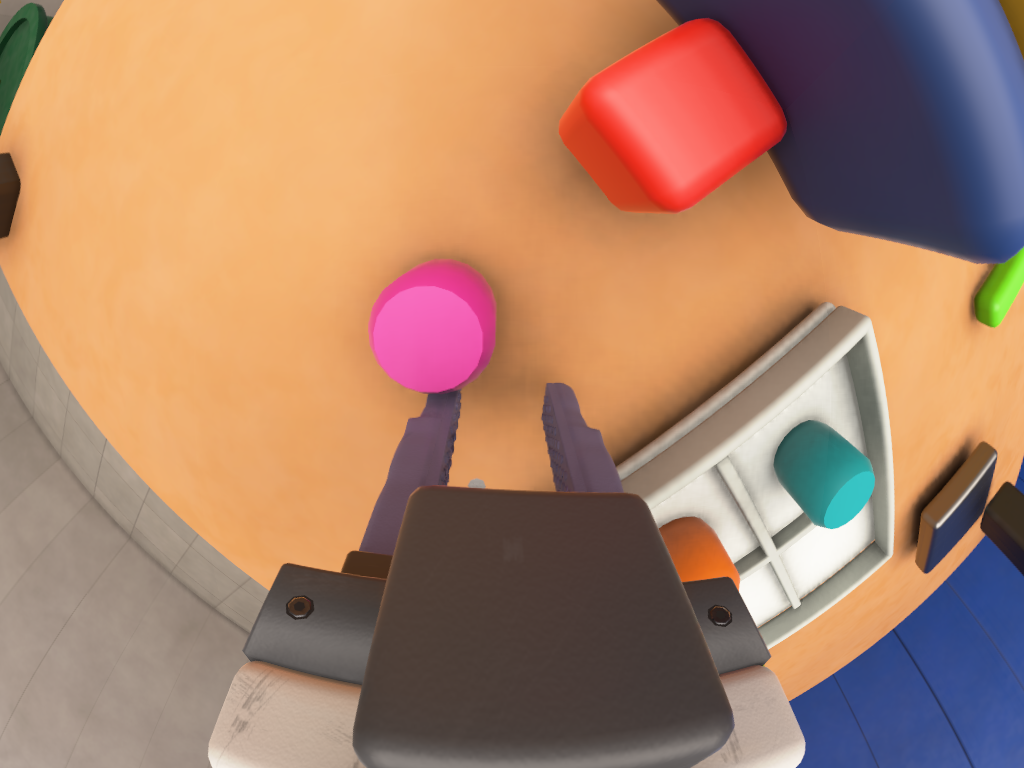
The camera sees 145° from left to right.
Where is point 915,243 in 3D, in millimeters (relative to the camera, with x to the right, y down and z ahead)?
(101, -35, 60)

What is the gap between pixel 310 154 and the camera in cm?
14.1

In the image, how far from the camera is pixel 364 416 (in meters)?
0.19

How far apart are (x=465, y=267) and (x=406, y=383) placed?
0.161 feet

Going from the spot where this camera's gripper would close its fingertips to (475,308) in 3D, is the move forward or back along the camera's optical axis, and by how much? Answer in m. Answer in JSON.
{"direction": "back", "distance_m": 0.044}

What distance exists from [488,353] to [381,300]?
39mm

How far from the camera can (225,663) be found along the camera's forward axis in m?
1.37

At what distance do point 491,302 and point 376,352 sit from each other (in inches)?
1.73

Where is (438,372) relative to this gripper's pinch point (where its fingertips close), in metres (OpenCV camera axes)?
(-0.020, -0.009, -0.037)

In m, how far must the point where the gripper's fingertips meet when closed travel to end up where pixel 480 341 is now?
0.05

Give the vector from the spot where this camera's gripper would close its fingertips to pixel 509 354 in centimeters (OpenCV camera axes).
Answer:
(0.3, -1.9, 1.3)

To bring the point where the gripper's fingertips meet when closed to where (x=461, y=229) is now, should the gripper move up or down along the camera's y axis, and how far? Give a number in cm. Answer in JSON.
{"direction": "up", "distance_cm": 6.9}

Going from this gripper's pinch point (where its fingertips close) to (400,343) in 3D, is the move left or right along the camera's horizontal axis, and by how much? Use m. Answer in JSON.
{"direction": "left", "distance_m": 0.032}

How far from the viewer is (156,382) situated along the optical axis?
0.18 m

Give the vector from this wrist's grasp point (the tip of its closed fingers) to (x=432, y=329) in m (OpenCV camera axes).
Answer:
(-0.021, -0.023, -0.043)

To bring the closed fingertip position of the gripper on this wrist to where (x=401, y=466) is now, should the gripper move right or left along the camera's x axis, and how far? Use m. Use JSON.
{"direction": "left", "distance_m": 0.025}

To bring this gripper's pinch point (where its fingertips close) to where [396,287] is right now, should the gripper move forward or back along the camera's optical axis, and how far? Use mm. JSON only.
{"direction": "back", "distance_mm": 46}

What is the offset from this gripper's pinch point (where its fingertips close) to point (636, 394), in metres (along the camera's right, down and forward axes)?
(0.065, -0.001, 0.023)

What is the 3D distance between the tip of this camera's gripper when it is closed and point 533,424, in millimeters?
34

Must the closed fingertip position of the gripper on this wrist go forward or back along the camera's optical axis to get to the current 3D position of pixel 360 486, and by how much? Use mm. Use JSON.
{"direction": "forward", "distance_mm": 41}
